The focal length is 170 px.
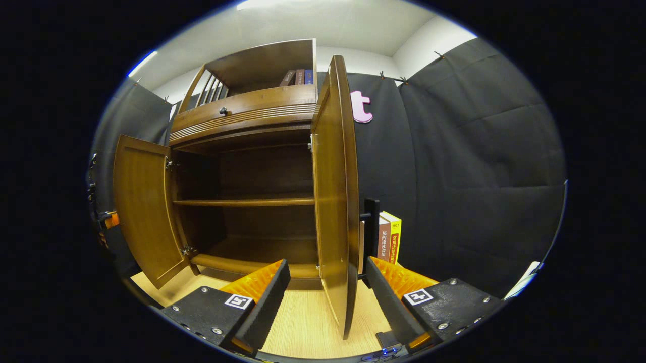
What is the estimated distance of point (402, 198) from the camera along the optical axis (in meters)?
0.968

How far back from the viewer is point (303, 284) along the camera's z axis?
508 mm

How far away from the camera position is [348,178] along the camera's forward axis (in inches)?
5.25

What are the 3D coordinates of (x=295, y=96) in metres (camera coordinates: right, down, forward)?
(-0.087, -0.307, 0.419)

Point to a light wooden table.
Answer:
(303, 322)

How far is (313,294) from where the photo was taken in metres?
0.437

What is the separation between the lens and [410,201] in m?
0.966

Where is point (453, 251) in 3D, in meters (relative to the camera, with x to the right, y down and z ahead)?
(0.751, 0.435, 0.636)

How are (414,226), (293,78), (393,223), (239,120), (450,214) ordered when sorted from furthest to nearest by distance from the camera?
(414,226), (450,214), (293,78), (393,223), (239,120)

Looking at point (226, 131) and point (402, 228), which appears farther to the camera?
point (402, 228)

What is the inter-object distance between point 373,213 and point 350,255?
63mm

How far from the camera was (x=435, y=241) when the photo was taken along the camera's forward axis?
78.8 cm

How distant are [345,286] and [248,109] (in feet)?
1.786

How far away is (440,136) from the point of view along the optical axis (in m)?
0.757

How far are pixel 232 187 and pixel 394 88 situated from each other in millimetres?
1379

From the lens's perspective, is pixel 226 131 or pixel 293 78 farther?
pixel 293 78

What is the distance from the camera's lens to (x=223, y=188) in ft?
2.431

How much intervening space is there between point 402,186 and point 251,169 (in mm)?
910
